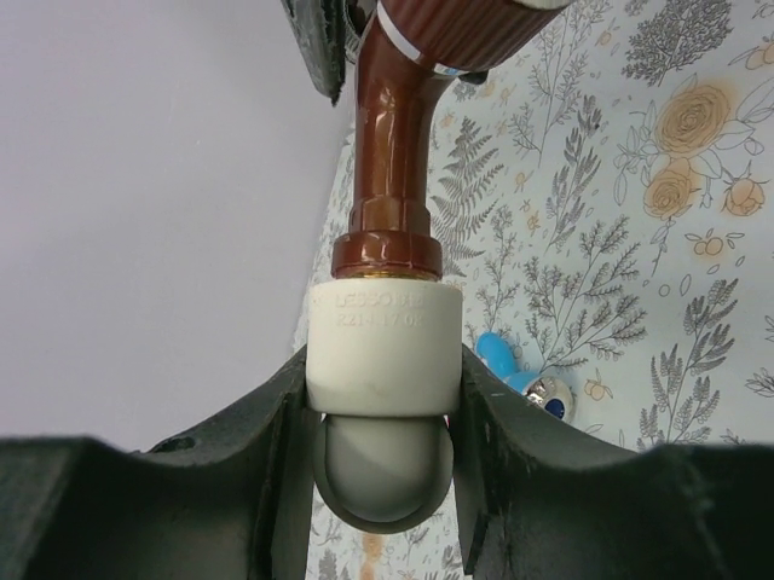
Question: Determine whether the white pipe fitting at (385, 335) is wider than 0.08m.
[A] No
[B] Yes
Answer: [A] No

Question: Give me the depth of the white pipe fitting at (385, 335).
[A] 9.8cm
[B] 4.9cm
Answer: [A] 9.8cm

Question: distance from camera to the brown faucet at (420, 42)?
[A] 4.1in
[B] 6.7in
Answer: [A] 4.1in

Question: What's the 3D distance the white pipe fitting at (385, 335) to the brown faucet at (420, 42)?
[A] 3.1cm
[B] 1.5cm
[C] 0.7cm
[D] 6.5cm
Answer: [D] 6.5cm

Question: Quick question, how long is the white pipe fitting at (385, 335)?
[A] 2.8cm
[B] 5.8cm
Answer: [B] 5.8cm

